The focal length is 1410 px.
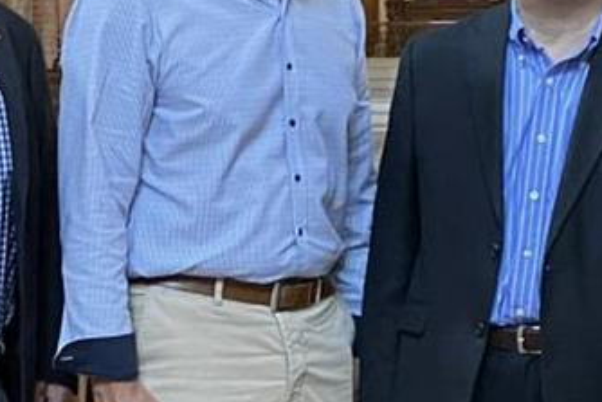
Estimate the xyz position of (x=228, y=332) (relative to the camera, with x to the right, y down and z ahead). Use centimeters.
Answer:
(-12, 21, 229)

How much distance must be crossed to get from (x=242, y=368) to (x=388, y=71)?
18436mm

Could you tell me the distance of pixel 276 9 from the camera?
2.35 meters

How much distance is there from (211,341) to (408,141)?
468 millimetres

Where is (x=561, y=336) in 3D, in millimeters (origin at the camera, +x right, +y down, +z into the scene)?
(407, 211, 2199)

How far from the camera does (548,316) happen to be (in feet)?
7.24

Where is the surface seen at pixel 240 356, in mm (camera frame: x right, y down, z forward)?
(-97, 250, 2292)

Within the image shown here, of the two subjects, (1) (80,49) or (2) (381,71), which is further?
(2) (381,71)

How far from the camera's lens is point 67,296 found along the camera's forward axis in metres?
2.25

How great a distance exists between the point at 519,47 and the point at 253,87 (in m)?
0.44

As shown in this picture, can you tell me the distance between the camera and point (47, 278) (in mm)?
2383

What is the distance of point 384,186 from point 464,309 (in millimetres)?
274

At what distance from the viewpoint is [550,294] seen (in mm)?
2203

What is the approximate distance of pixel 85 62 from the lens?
225cm

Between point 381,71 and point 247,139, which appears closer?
point 247,139

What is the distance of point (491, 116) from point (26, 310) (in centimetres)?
82

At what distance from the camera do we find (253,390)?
7.54 feet

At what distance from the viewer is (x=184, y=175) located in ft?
7.50

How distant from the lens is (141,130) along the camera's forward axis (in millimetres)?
2264

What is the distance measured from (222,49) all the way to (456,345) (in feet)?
1.99
